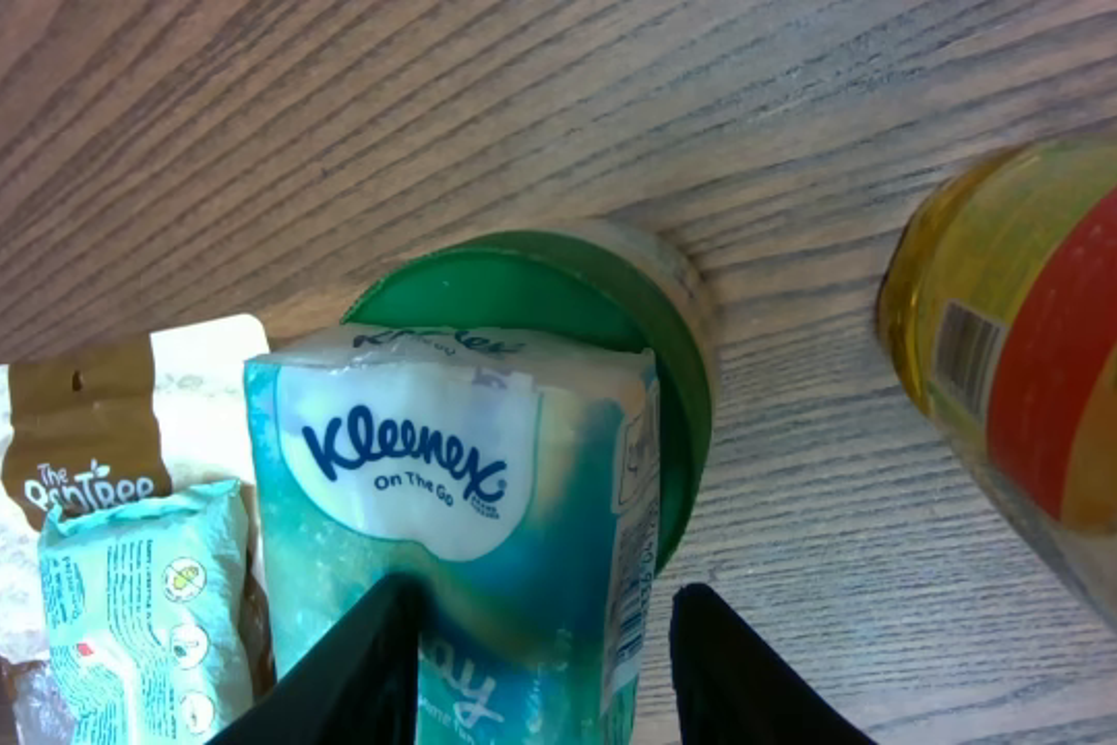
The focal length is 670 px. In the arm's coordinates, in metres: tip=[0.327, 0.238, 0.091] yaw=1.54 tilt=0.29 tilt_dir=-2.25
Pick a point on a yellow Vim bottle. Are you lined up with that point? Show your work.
Yellow Vim bottle: at (1058, 330)
Spot straight below the gripper: (563, 615)
Error right in the picture ≈ 0.059 m
Error up in the picture ≈ 0.042 m
Picture right, in the arm's axes = (cos(yaw), sin(yaw)) = (cos(1.54), sin(1.54)) = (0.031, 1.000)
Picture up, in the arm's axes = (-sin(yaw), cos(yaw)) = (-1.000, 0.031)
Move = error right × picture right + error up × picture up = 0.059 × (0.031, 1.000) + 0.042 × (-1.000, 0.031) = (-0.040, 0.060) m
New position = tip + move = (0.327, 0.238) + (-0.040, 0.060) = (0.287, 0.298) m
Length of the move = √((-0.040)² + 0.060²) = 0.072 m
Lined up (within 0.02 m)? 0.072 ≥ 0.02, so no
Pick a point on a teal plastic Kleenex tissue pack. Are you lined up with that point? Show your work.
Teal plastic Kleenex tissue pack: at (460, 466)
Spot straight below the gripper: (563, 615)
Error right in the picture ≈ -0.010 m
Error up in the picture ≈ 0.026 m
Picture right, in the arm's axes = (cos(yaw), sin(yaw)) = (cos(1.54), sin(1.54)) = (0.031, 1.000)
Picture up, in the arm's axes = (-sin(yaw), cos(yaw)) = (-1.000, 0.031)
Move = error right × picture right + error up × picture up = -0.010 × (0.031, 1.000) + 0.026 × (-1.000, 0.031) = (-0.026, -0.009) m
New position = tip + move = (0.327, 0.238) + (-0.026, -0.009) = (0.301, 0.229) m
Length of the move = √((-0.026)² + (-0.009)²) = 0.028 m
Lined up (within 0.02 m)? 0.028 ≥ 0.02, so no
